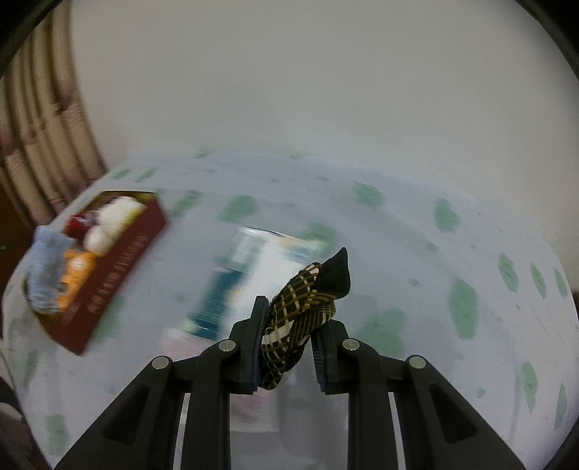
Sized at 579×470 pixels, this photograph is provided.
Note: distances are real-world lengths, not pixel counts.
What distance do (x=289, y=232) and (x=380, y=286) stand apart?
0.122 metres

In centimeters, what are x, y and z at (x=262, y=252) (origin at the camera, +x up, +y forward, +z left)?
(-0.7, 21.6, 2.6)

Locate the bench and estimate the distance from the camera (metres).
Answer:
(398,231), 0.258 metres

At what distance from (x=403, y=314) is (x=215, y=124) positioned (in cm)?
45.3

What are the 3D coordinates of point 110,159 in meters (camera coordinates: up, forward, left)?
(0.325, 0.602, 0.678)

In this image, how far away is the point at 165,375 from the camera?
0.183 feet

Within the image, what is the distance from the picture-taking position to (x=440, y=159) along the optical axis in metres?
0.281

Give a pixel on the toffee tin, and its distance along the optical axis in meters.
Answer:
(119, 268), 0.209 meters

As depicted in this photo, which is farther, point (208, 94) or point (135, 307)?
point (208, 94)

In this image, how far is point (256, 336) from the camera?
80 mm

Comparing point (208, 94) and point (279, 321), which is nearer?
point (279, 321)

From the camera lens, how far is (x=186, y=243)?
0.261 meters

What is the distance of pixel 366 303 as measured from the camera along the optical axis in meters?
0.196

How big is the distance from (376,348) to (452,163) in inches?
12.32

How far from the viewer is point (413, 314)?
183 mm

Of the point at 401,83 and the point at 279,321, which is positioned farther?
the point at 401,83

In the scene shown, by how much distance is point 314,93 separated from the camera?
0.957ft

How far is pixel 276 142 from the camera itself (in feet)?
1.245

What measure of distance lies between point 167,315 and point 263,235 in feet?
0.445

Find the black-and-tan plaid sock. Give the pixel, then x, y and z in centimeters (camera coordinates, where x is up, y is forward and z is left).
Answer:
(299, 325), at (-3.1, 8.3, -0.4)

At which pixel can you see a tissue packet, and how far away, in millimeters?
(250,275), 193 millimeters
